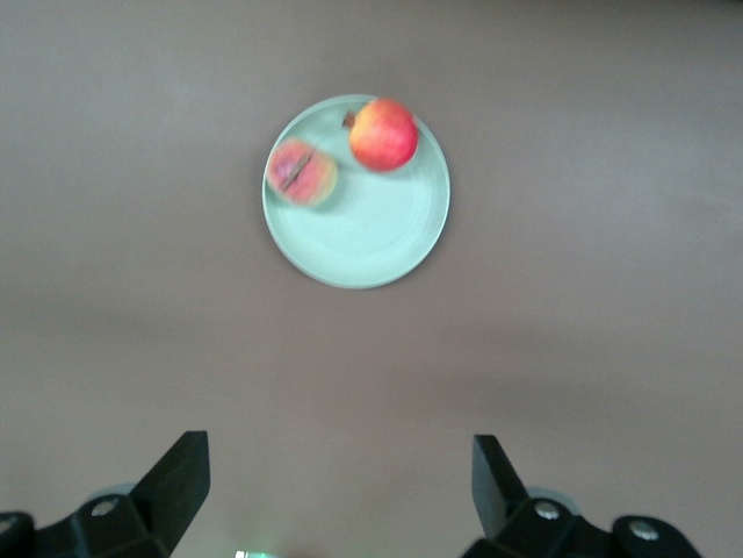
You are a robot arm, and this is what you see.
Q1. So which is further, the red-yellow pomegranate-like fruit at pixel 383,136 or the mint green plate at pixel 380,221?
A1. The mint green plate

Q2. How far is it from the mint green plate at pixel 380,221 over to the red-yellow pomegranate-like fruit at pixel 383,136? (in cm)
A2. 11.5 cm

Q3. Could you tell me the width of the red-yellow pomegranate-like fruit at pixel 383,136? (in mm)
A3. 77 mm

